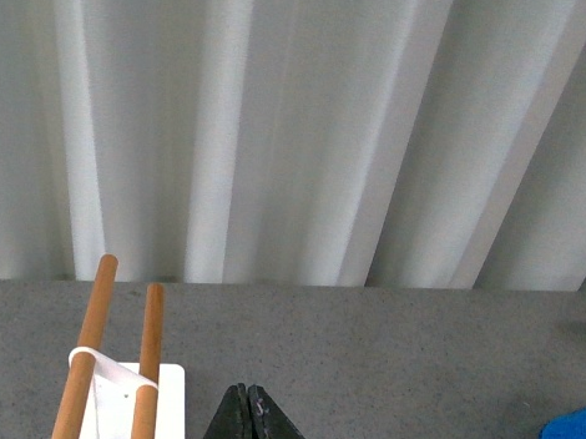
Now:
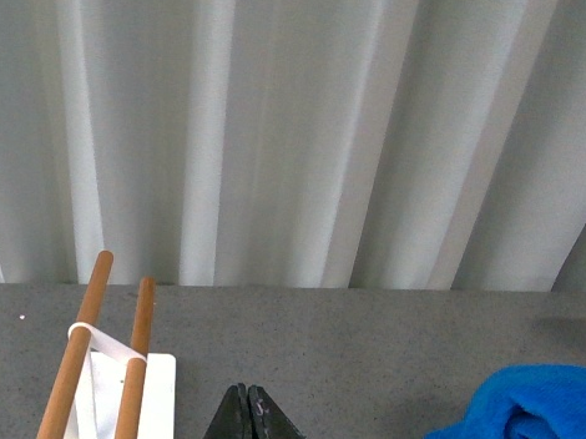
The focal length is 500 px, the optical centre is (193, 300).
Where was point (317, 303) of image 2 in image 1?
[333, 304]
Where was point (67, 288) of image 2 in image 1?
[64, 286]
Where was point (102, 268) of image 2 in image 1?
[105, 277]
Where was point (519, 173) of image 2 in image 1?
[554, 166]
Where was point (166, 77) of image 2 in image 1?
[175, 56]
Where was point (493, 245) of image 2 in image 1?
[519, 241]
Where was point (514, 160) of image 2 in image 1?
[550, 151]
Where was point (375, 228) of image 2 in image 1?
[396, 223]
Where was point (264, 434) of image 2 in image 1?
on the gripper
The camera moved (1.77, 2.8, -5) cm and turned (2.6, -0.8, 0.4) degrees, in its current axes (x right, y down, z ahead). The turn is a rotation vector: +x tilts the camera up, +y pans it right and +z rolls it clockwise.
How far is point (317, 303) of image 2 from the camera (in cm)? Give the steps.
In image 1: (333, 304)
Lens distortion: small
With the camera's turn undone = (333, 304) rotated by (-2.6, 0.8, -0.4) degrees = (341, 326)
Shift in x = 341 - 317 = 24 px
Pixels from centre = 341 - 193 = 148 px
Depth = (focal length * move right - pixels from centre * move ahead) / shift = (500 * 1.77 - 148 * (-5)) / 24 = (885 - (-740)) / 24 = 1625 / 24 = 67.7 cm
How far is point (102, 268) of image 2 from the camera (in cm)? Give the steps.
In image 1: (105, 277)
Lens distortion: small
With the camera's turn undone = (105, 277) rotated by (-2.6, 0.8, -0.4) degrees = (112, 300)
Shift in y = 300 - 268 = 32 px
Pixels from centre = 300 - 300 = 0 px
Depth = (focal length * move down - pixels from centre * move ahead) / shift = (500 * 2.8 - 0 * (-5)) / 32 = (1400 - 0) / 32 = 1400 / 32 = 43.8 cm
